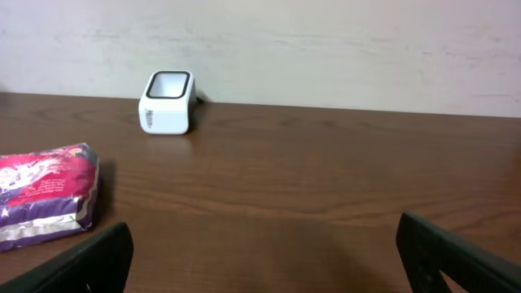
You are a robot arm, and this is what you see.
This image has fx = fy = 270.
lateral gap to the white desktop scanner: left: 16.2 cm
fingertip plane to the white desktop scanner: 38.9 cm
